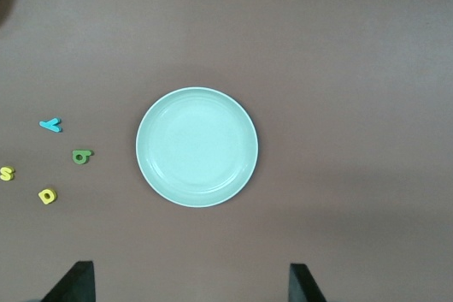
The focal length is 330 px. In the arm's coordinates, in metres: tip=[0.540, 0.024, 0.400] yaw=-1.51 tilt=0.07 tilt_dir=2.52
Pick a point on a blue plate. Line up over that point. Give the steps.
Blue plate: at (196, 135)
Where the gripper would land: (217, 146)
Offset right in the image: about -0.037 m
Offset up in the image: about 0.018 m
Image right, in the arm's axes = (cos(yaw), sin(yaw)) = (cos(-1.51), sin(-1.51)) = (0.061, -0.998)
Image up, in the arm's axes = (-sin(yaw), cos(yaw)) = (0.998, 0.061)
Move = offset right * image right + offset up * image up = -0.037 * (0.061, -0.998) + 0.018 * (0.998, 0.061) = (0.016, 0.038) m
Target = tip + move = (0.540, 0.024) + (0.016, 0.038) = (0.556, 0.062) m
Length of the move = sqrt(0.016^2 + 0.038^2) = 0.041 m
Lined up to begin with (within 0.02 m)? 0.041 >= 0.02, so no
